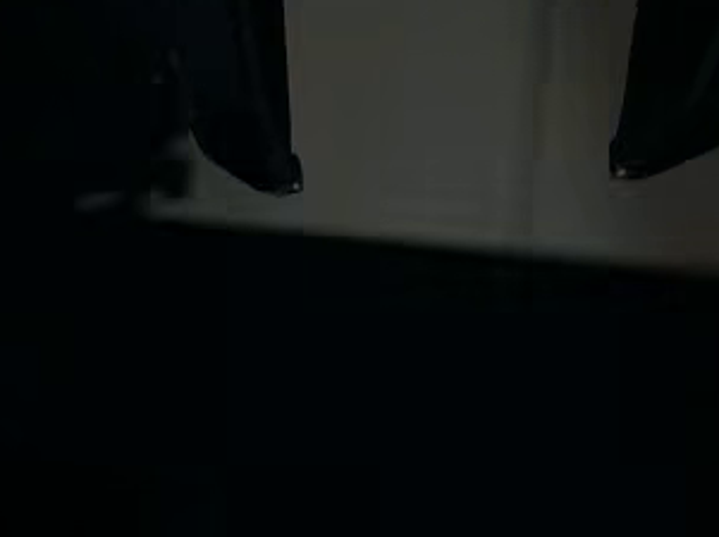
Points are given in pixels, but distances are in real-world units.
Euclidean distance the spot at (209, 113) to the spot at (483, 170): 660 millimetres.
the spot at (529, 65) depth from viewpoint: 705 millimetres.
nearer of the spot at (187, 94) and the spot at (586, 192): The spot at (187, 94).
depth order the spot at (536, 165) vs the spot at (177, 168) - farther: The spot at (177, 168).
the spot at (209, 113) depth: 85 millimetres.
sensor-to-spot at (483, 170) distance: 733 millimetres.
